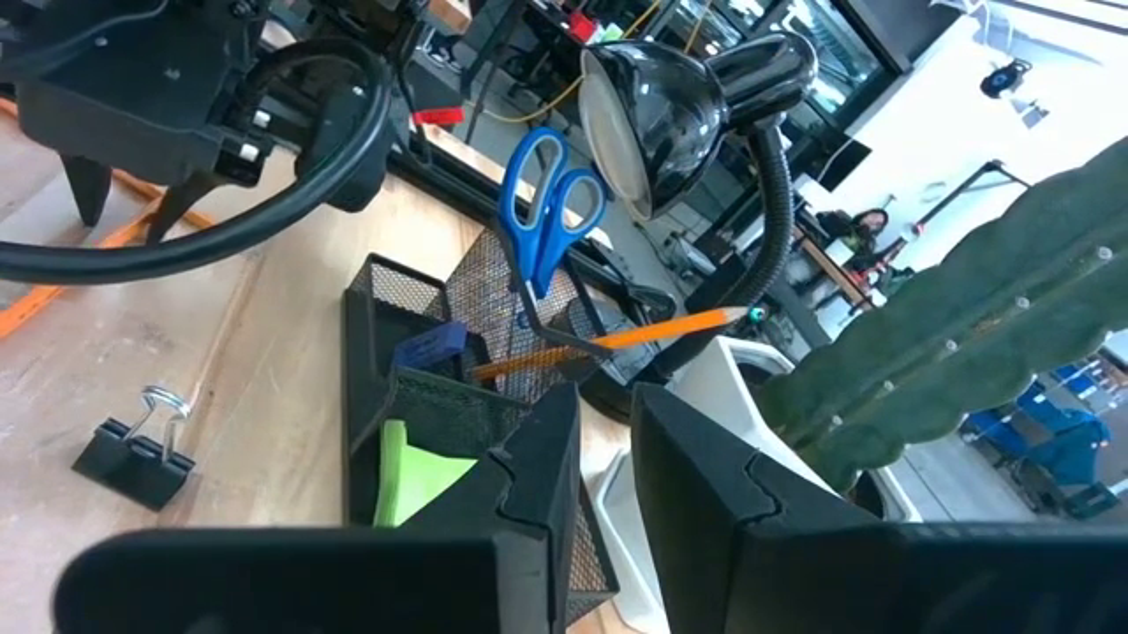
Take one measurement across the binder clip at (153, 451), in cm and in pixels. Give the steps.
Real size ≈ 3.2 cm
Opposite edges: (108, 421), (187, 474)
Size in pixels = √((187 - 108)² + (474 - 421)²) = 95 px
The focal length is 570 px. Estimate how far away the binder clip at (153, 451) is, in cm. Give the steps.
Distance from the camera = focal length × real size / size in pixels = 570 × 3.2 / 95 = 19.2 cm
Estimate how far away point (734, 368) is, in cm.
29.7
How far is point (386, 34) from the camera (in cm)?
46.1
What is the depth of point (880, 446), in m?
0.27
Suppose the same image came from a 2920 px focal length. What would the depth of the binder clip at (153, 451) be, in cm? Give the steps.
Distance from the camera = focal length × real size / size in pixels = 2920 × 3.2 / 95 = 98.4 cm
